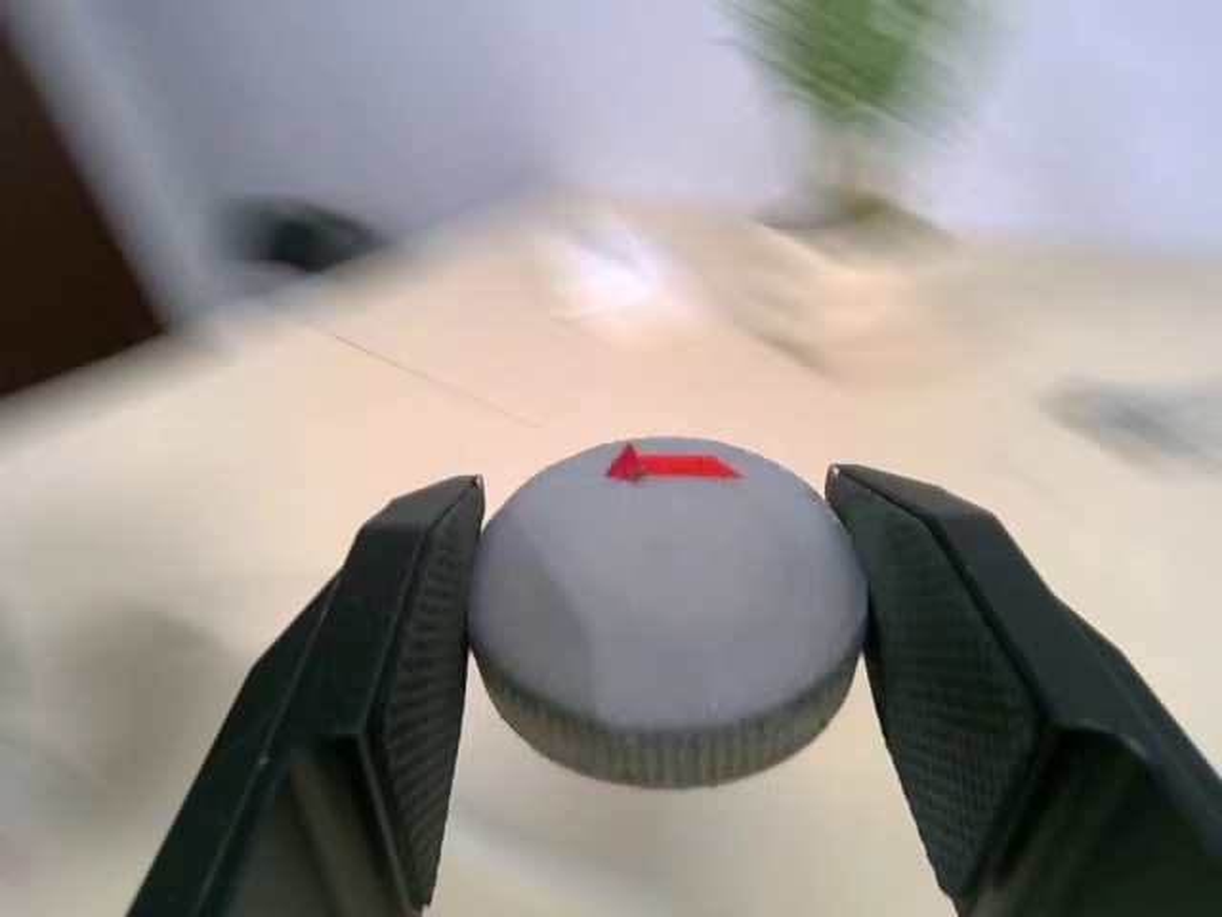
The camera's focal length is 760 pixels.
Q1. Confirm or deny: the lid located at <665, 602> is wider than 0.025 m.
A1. Yes.

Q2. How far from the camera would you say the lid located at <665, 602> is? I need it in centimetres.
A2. 8 cm.

